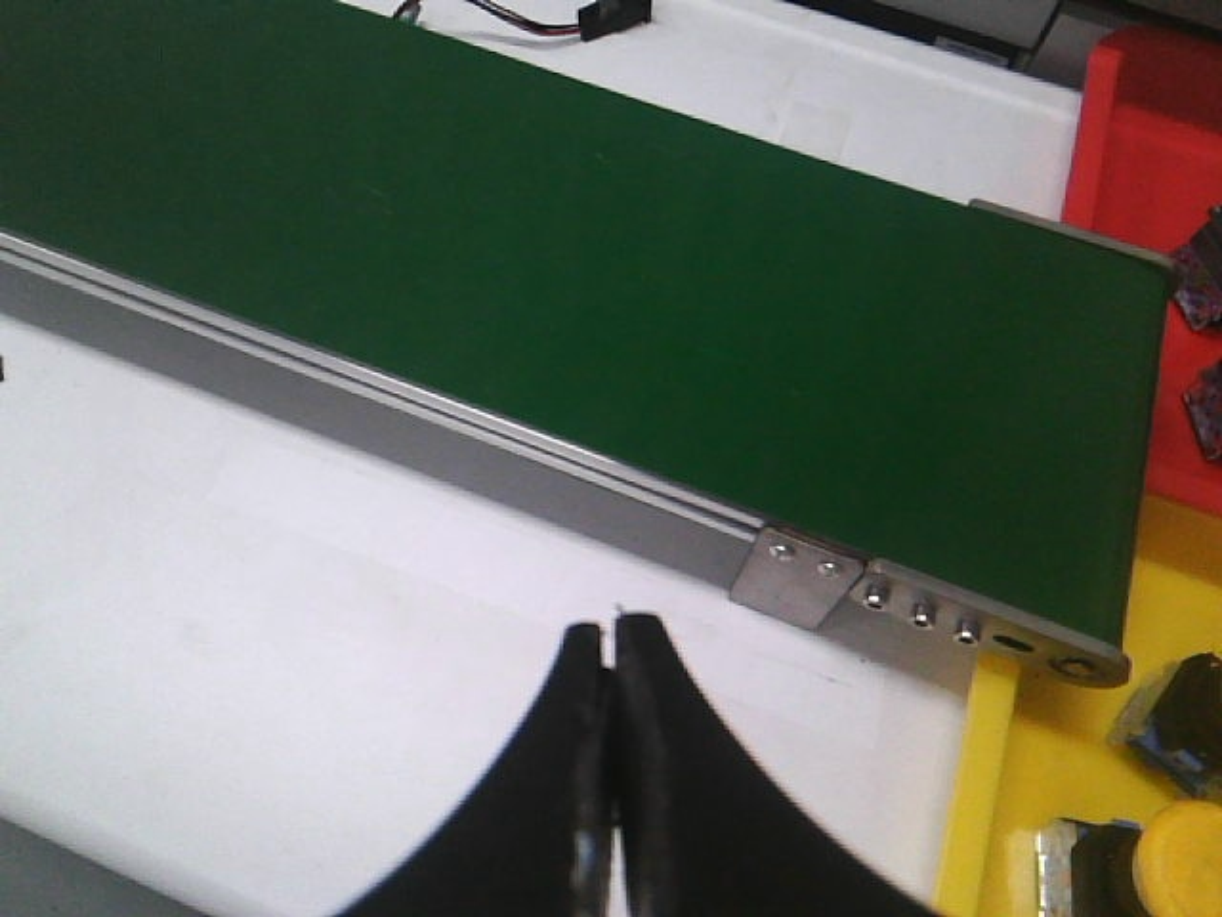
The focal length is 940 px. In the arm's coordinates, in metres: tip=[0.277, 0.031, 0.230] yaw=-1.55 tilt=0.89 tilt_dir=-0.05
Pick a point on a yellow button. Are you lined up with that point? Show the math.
Yellow button: at (1177, 860)
Going straight down, the gripper lands at: (577, 876)
Gap right in the picture ≈ 0.152 m
Gap up in the picture ≈ -0.005 m
Picture right, in the arm's axes = (cos(yaw), sin(yaw)) = (cos(-1.55), sin(-1.55)) = (0.021, -1.000)
Picture up, in the arm's axes = (-sin(yaw), cos(yaw)) = (1.000, 0.021)
Move = gap right × picture right + gap up × picture up = 0.152 × (0.021, -1.000) + (-0.005) × (1.000, 0.021) = (-0.002, -0.152) m
Target = tip + move = (0.277, 0.031) + (-0.002, -0.152) = (0.275, -0.121) m
Distance to move = √((-0.002)² + (-0.152)²) = 0.152 m
Lined up (within 0.02 m)? 0.152 ≥ 0.02, so no
